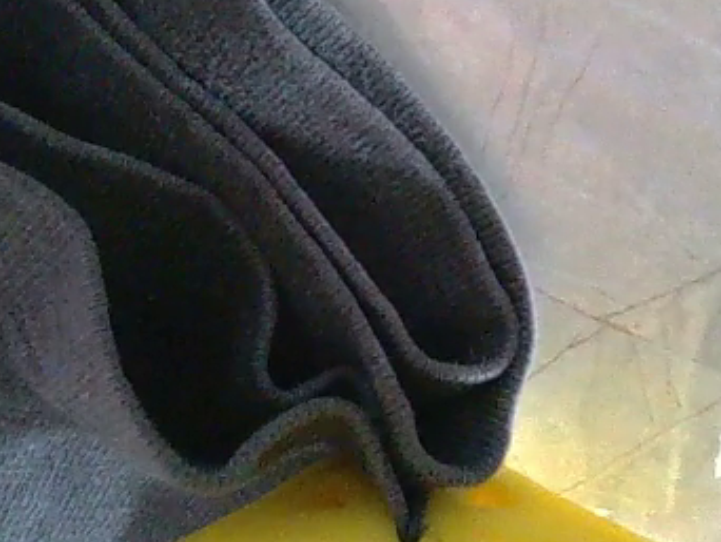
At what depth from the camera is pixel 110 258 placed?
87mm

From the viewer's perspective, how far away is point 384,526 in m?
0.075

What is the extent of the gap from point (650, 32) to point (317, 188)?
0.115 feet

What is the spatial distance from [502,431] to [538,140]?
30 mm

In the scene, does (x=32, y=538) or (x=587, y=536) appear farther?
(x=32, y=538)

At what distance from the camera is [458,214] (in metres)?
0.082

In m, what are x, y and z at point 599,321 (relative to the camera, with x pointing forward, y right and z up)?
(0.086, 0.025, -0.005)

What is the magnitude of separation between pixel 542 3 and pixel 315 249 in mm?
32

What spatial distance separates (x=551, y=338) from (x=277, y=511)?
3.3 centimetres

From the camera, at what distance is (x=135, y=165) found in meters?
0.083

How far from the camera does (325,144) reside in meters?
0.082

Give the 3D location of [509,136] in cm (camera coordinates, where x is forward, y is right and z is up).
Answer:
(8.0, 1.5, 1.3)

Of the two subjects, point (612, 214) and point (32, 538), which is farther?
point (32, 538)

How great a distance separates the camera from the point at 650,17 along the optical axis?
7.2 centimetres

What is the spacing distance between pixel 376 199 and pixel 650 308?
0.030 metres

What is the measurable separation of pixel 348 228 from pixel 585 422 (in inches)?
1.33

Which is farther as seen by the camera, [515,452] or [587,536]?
[515,452]

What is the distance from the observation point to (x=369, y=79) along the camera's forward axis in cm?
8.0

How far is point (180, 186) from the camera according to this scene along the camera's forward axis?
3.27 inches

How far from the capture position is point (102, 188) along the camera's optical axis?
0.084 m

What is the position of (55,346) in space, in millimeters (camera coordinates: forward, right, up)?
(86, -31, -8)
